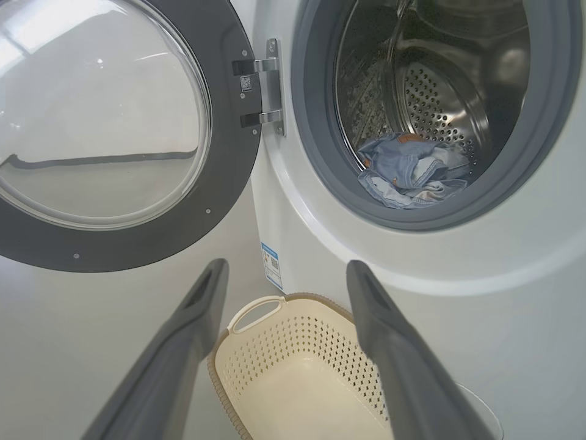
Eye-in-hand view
### Distance of the seal seen at (318, 140) from the lens?
49.3 centimeters.

### I want to know how far the clothes seen at (407, 170) is from the camera.
45.6 centimeters.

### I'd like the distance from the camera to point (431, 25).
64.0 centimeters.

